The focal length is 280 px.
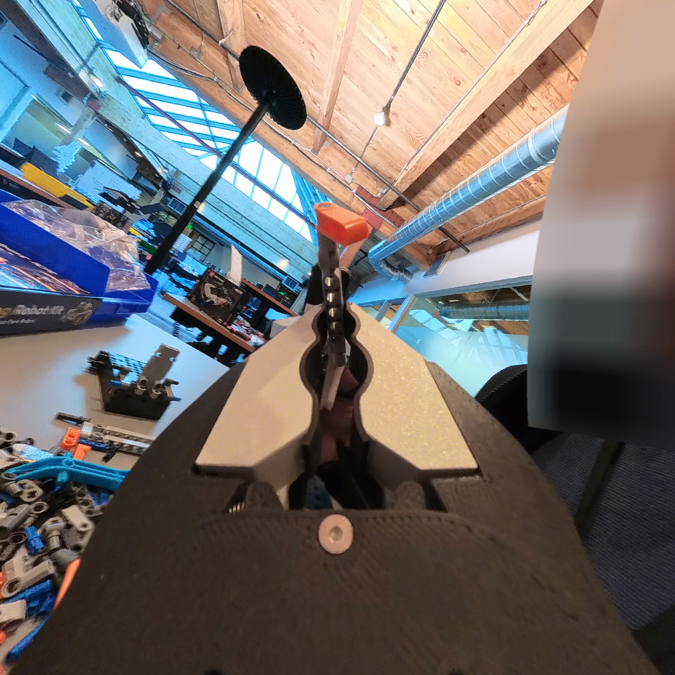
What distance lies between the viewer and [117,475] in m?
0.211

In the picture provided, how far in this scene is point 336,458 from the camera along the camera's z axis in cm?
25.4

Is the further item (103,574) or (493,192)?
(493,192)

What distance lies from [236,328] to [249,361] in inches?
74.83

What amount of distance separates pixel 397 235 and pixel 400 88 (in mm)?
1474

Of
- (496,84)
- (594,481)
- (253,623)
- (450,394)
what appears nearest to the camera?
(253,623)

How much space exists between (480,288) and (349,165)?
2591 millimetres

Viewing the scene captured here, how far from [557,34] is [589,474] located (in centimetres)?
262.5

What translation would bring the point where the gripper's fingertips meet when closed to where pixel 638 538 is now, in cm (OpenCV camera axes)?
(18.1, 13.6, 1.8)

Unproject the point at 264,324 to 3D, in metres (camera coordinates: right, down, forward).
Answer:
(-0.858, -0.151, 3.332)

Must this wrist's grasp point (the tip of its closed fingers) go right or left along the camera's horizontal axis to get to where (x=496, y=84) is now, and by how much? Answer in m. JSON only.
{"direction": "right", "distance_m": 1.182}

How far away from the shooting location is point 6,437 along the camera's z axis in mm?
194

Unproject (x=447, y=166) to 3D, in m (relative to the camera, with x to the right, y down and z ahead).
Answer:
(1.269, -1.980, 3.272)

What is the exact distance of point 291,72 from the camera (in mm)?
3407

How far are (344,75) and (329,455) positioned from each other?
13.122ft

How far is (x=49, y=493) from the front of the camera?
0.587ft

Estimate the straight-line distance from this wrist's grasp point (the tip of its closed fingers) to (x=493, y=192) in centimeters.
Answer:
260.7

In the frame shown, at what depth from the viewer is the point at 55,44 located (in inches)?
172.32

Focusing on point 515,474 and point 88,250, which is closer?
point 515,474

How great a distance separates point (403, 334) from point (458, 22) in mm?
3540

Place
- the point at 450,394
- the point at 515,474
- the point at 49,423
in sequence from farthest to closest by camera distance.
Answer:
the point at 49,423 → the point at 450,394 → the point at 515,474

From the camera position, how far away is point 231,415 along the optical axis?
7.6cm

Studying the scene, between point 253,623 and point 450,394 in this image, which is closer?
point 253,623

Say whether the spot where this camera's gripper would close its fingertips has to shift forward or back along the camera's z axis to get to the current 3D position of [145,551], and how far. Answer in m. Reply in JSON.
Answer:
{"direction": "back", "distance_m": 0.101}

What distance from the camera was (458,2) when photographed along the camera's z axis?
6.601 ft

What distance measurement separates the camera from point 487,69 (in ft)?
7.266

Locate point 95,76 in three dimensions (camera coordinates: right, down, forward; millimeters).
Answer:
(-4132, -4449, 4827)
